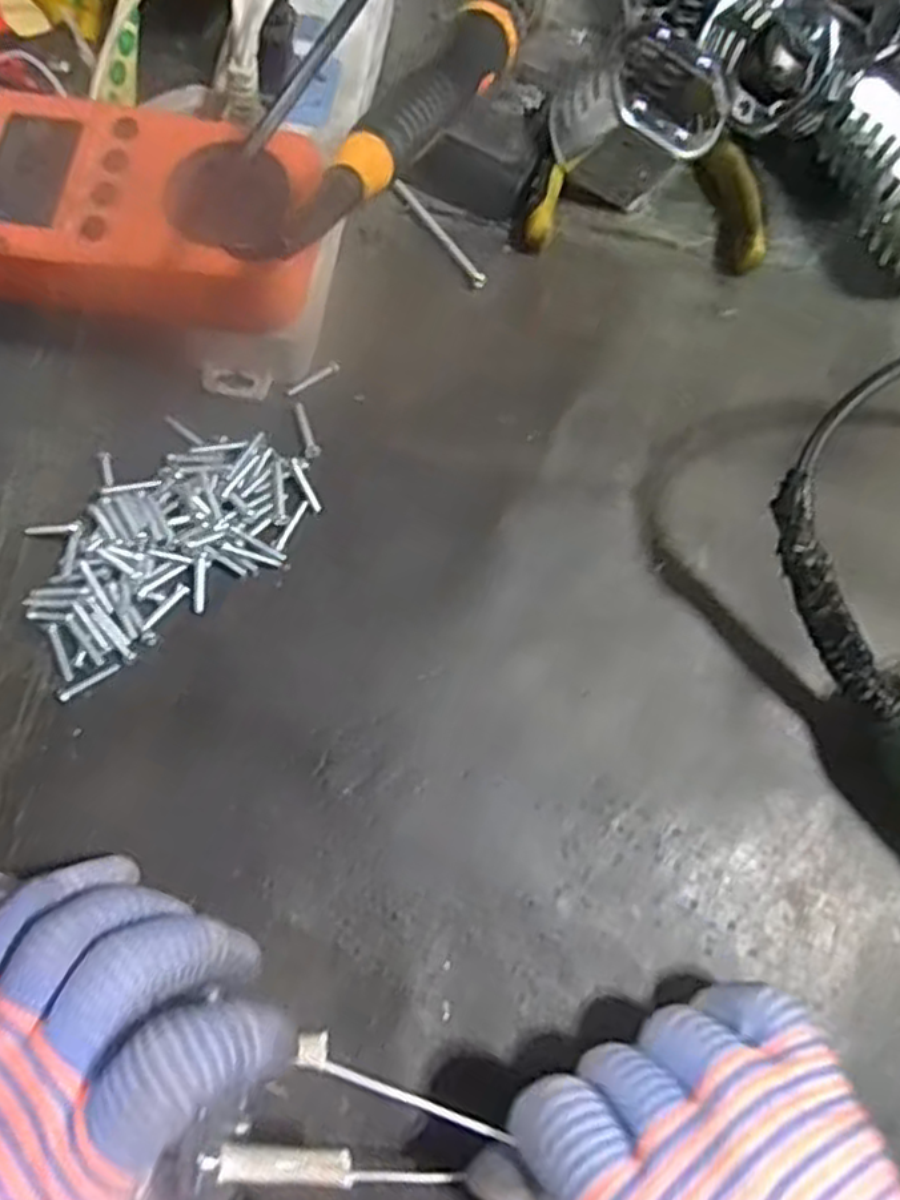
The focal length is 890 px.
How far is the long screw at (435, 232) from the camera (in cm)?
36.3
